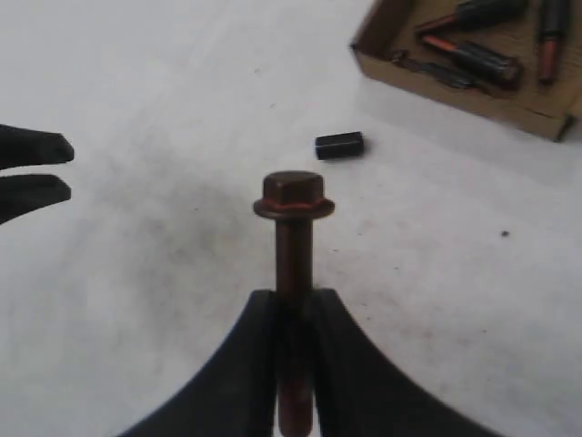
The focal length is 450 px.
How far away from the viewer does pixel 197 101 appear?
1.344 ft

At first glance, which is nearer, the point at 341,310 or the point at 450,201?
the point at 341,310

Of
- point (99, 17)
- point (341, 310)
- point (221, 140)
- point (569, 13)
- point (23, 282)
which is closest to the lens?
point (341, 310)

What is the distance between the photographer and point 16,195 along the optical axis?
0.232 m

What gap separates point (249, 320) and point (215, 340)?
0.258m

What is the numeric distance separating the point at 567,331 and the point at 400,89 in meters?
0.192

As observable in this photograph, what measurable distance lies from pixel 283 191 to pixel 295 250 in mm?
15

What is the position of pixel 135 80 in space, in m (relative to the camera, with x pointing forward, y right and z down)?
(0.448, -0.155, -0.116)

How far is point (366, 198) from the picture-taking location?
12.73 inches

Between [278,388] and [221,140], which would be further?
[221,140]

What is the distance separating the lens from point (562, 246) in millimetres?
269

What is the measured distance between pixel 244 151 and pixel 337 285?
0.453 ft

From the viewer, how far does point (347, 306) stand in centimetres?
30.7

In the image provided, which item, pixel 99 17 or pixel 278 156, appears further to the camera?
pixel 99 17

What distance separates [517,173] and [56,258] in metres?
0.395

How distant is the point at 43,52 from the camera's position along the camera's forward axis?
518 millimetres

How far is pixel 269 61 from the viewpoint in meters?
0.392

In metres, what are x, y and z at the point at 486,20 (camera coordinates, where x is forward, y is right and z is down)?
(0.315, 0.137, -0.124)

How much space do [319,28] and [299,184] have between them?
1.022 ft

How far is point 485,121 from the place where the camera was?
12.05 inches

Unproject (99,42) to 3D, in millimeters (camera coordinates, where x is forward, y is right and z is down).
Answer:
(485, -207, -167)

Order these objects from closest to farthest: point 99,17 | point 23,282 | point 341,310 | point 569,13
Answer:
point 341,310 → point 569,13 → point 23,282 → point 99,17

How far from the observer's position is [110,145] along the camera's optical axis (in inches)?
17.14
